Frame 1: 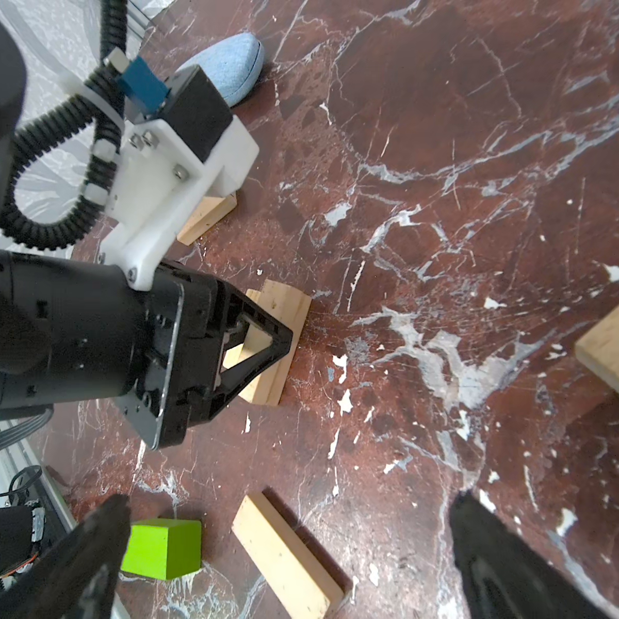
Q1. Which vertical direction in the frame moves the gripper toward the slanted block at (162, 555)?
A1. down

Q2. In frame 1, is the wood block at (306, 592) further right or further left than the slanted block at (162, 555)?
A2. right

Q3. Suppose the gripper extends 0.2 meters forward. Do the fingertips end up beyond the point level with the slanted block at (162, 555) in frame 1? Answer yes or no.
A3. Yes.

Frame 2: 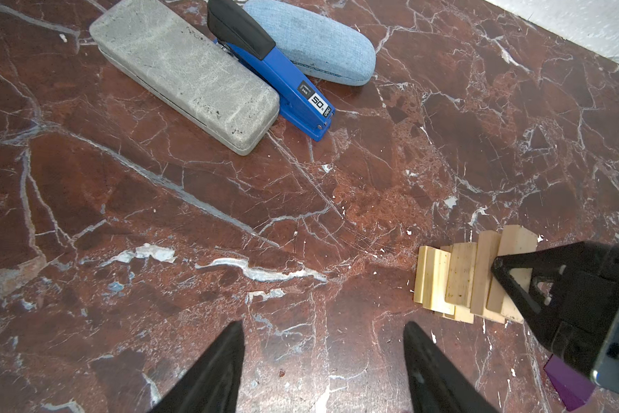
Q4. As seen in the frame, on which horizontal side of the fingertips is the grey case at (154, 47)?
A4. left

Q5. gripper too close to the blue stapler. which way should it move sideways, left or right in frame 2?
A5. right

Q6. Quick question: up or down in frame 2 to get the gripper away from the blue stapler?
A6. down

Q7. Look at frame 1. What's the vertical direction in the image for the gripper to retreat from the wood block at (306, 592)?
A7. up

